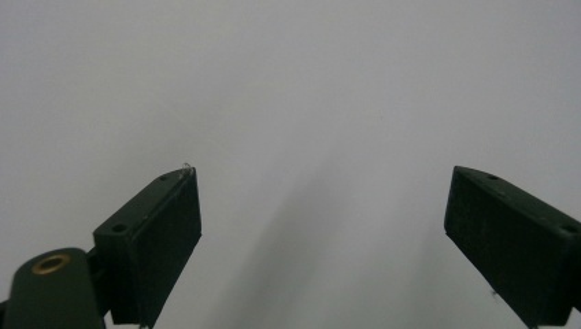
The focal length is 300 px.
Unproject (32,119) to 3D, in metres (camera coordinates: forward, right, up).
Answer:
(0.197, -0.172, 0.029)

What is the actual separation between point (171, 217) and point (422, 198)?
0.132 metres

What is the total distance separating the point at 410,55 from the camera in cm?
20.0

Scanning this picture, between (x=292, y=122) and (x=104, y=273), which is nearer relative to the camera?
(x=104, y=273)

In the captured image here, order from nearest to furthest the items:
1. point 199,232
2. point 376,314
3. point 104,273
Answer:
point 104,273
point 199,232
point 376,314

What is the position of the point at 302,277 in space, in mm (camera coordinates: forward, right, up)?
(148, 6, -57)

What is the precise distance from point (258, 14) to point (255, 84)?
67mm

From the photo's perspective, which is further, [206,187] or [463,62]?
[463,62]

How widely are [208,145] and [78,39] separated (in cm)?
14.8

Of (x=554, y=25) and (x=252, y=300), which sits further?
(x=554, y=25)

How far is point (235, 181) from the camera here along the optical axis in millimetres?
171

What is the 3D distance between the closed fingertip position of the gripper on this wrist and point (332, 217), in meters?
0.053

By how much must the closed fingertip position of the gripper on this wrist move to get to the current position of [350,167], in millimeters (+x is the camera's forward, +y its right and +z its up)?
(58, 24, 4)

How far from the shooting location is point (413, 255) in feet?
0.488

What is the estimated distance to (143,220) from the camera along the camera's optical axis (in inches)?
2.67

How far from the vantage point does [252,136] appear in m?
0.182

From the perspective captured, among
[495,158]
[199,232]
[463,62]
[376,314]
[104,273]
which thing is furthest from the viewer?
[463,62]

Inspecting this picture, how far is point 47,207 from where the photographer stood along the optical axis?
17.1 cm

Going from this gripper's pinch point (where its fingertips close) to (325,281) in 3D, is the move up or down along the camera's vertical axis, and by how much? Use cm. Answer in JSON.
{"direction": "down", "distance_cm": 5.2}

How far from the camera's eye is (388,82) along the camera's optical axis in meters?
0.193

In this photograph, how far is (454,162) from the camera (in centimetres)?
16.8

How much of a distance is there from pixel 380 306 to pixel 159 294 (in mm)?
107

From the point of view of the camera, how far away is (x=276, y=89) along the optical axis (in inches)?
7.69

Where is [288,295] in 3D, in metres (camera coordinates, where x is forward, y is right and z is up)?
(0.145, -0.001, -0.064)

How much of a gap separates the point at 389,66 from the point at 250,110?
0.320ft

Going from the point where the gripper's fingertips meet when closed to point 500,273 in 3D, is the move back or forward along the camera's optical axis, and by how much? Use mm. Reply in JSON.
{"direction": "back", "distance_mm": 35}

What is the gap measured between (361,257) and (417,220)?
0.036 metres
